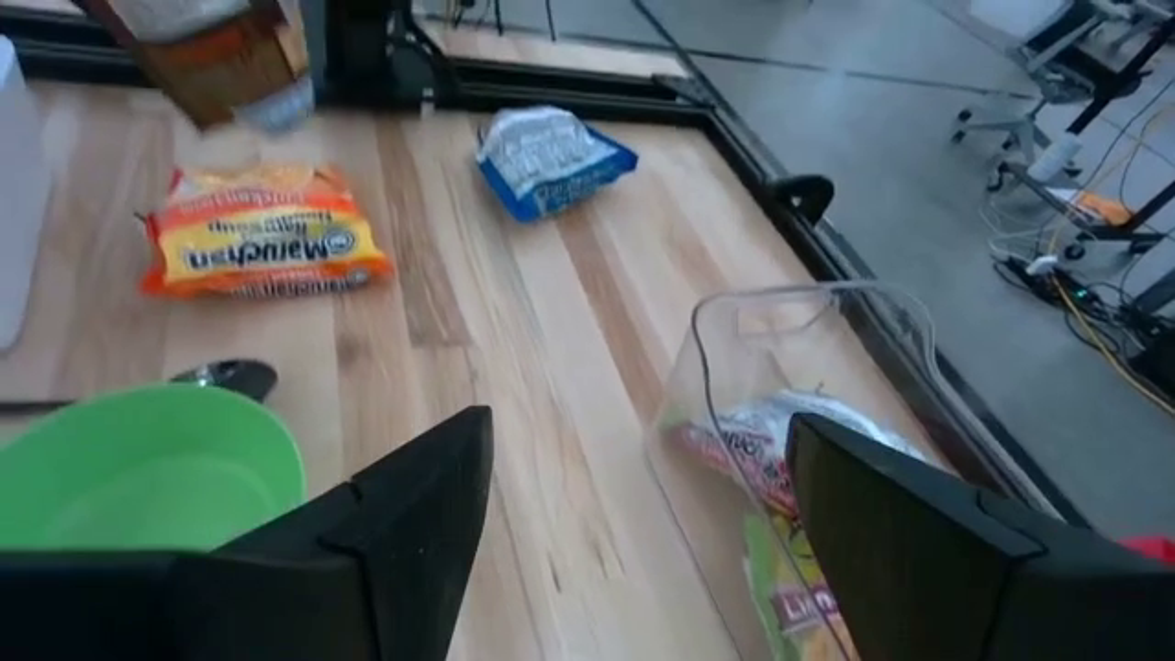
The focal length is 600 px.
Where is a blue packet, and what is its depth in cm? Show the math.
Location: (548, 158)
Edge pixels: (527, 108), (579, 199)
Apparent size = √((579 − 527)² + (199 − 108)²) = 105 px
Actual size ≈ 8.8 cm
Depth = focal length × actual size / apparent size = 600 × 8.8 / 105 = 50.3 cm
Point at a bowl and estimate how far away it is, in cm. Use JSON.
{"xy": [156, 467], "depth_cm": 28.2}
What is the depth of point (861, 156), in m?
2.954
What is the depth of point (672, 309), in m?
0.463
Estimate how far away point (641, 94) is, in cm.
68.5
